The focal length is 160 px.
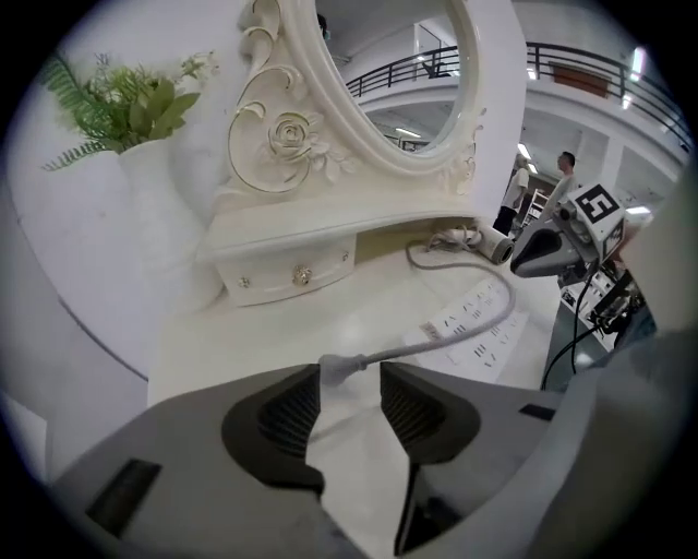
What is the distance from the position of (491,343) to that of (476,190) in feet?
2.050

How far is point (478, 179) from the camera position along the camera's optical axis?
467 millimetres

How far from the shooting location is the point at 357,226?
0.182m

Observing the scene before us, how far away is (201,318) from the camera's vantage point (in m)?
0.165

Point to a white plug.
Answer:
(334, 369)

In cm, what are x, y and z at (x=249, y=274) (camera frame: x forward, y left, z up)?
(15.4, 10.3, 0.6)

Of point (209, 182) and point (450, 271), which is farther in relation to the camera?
point (450, 271)

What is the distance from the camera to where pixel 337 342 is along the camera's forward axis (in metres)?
0.166

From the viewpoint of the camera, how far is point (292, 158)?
0.196 m

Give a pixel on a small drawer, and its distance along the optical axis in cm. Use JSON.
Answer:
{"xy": [287, 273], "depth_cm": 17.2}

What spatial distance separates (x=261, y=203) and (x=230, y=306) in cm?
15.2

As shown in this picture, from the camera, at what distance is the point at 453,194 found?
16.88 inches

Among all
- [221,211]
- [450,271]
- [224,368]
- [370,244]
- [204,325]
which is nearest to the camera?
[224,368]

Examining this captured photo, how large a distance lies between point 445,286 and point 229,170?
0.363 metres

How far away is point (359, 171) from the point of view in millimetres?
265

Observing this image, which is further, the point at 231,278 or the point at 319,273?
the point at 319,273

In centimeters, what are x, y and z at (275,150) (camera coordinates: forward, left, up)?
(17.3, 9.8, 17.2)

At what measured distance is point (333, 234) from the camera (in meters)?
0.169

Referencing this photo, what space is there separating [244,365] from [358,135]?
345 mm
